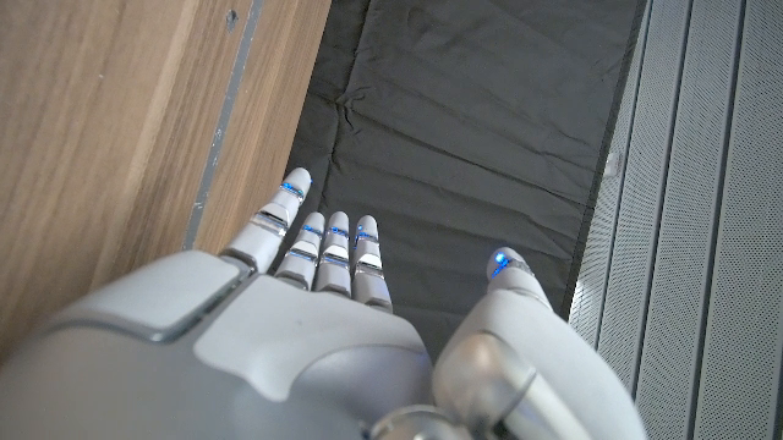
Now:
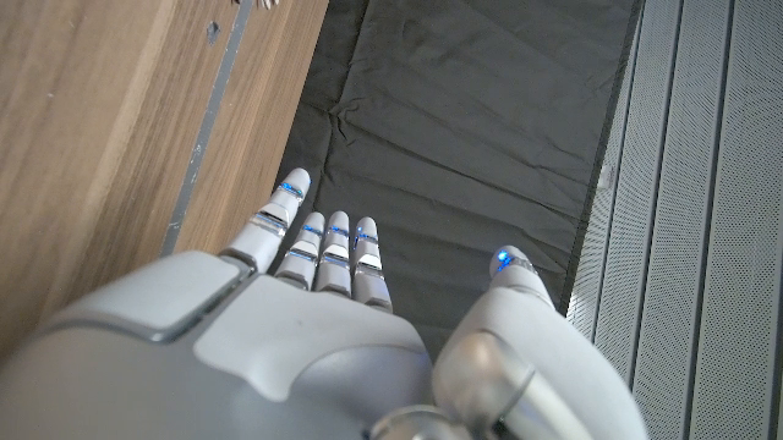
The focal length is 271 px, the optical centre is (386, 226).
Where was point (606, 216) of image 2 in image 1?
[613, 204]
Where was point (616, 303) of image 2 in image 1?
[622, 291]
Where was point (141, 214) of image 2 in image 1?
[171, 192]
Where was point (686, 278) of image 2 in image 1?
[694, 267]
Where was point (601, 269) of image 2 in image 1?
[608, 257]
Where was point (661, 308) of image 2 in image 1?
[668, 295]
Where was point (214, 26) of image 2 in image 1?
[233, 14]
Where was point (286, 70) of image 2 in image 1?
[296, 59]
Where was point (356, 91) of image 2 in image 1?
[362, 80]
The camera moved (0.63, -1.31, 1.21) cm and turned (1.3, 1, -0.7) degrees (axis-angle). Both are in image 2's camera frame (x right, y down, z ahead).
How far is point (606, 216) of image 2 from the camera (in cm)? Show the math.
Same point in image 1: (613, 204)
Lens distortion: small
With the camera's turn undone = (613, 204) rotated by (-1.3, -1, 0.7) degrees = (605, 213)
Disparity in y = 213 − 216 = -3 px, too small to triangulate
Depth by eye ≈ 146.9 cm
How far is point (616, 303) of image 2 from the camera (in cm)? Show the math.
Same point in image 1: (622, 291)
Lens distortion: small
With the camera's turn undone = (622, 291) rotated by (-1.3, -1, 0.7) degrees = (614, 299)
Disparity in y = 299 − 303 = -4 px, too small to triangulate
Depth by eye ≈ 133.7 cm
